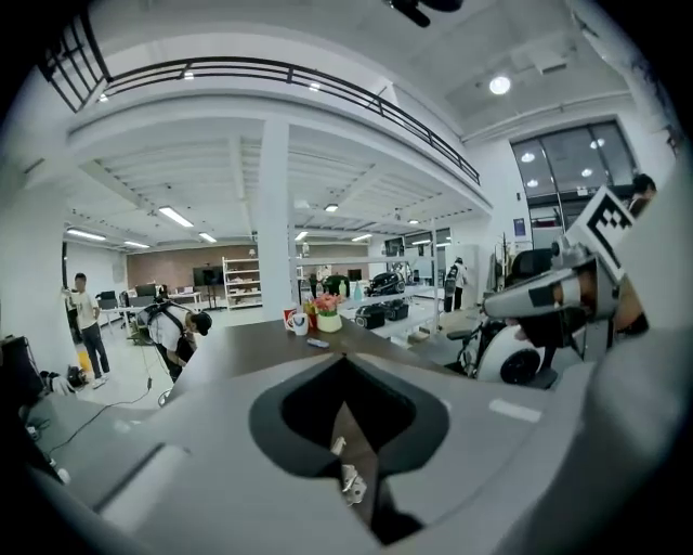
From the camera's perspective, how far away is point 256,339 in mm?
683

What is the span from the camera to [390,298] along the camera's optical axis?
168.8 centimetres

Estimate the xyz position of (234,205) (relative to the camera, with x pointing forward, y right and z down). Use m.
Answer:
(2.801, -2.223, -1.466)

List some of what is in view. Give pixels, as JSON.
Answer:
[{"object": "shiny clip", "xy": [350, 480]}]

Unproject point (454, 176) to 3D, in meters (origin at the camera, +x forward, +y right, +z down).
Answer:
(2.205, 1.866, -1.723)

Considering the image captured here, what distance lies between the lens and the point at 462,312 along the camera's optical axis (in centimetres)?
346.7

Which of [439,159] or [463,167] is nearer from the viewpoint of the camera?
[439,159]

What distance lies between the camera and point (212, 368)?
0.425 m

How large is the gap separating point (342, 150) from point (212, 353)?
1899mm

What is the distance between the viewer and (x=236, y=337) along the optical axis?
688 mm

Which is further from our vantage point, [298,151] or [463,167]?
[463,167]

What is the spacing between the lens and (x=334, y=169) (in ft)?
6.932

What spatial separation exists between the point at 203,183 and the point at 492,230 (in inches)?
251.71

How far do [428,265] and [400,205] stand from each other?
9.207 ft

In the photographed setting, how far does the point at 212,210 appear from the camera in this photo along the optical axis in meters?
2.835

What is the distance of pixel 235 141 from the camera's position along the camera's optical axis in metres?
1.132

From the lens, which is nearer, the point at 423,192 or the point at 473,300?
the point at 423,192

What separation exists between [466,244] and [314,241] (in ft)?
14.256
